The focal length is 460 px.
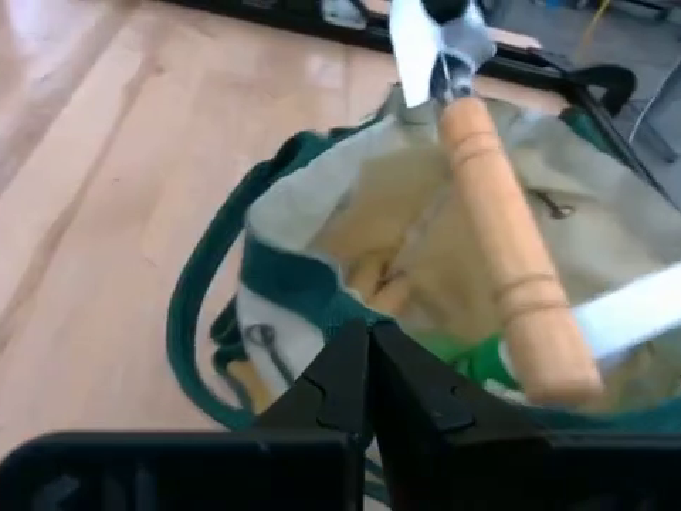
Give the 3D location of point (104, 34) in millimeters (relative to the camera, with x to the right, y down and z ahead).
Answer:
(-229, -214, 434)

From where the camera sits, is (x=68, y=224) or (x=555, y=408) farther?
(x=68, y=224)

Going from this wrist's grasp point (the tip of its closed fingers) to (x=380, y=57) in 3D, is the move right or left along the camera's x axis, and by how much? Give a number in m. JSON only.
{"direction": "right", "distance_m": 0.042}

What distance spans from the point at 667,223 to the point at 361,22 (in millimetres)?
456

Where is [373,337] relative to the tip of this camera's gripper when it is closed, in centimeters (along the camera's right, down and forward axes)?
(0.1, -0.3, -1.6)

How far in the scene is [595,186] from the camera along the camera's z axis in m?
0.206

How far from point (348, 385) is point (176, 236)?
0.249 m

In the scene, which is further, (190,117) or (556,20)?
(556,20)

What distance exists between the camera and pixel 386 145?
161mm

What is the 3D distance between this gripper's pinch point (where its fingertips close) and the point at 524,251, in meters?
0.049

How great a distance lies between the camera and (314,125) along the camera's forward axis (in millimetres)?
420

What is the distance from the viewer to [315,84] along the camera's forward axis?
1.545 feet

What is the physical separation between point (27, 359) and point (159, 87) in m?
0.270

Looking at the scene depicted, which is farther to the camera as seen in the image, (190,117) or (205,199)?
(190,117)

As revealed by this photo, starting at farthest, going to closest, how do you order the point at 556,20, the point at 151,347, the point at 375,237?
the point at 556,20, the point at 151,347, the point at 375,237

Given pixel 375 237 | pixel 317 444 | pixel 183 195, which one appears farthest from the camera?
pixel 183 195

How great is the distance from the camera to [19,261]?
251 mm

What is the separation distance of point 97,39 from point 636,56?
13.062 ft

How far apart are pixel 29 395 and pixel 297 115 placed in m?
0.310

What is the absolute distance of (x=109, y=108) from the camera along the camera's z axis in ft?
1.188

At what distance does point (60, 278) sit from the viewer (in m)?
0.251

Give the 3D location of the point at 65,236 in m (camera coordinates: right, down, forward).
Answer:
(-0.167, -0.012, 0.271)

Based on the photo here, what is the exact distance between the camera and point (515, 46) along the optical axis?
0.633 m

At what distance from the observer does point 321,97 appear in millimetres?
456

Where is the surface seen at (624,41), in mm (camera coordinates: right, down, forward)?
(2118, -1595, 3531)

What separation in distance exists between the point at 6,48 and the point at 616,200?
1.533ft

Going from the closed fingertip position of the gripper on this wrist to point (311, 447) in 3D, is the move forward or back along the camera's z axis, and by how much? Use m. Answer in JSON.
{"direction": "back", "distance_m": 0.075}
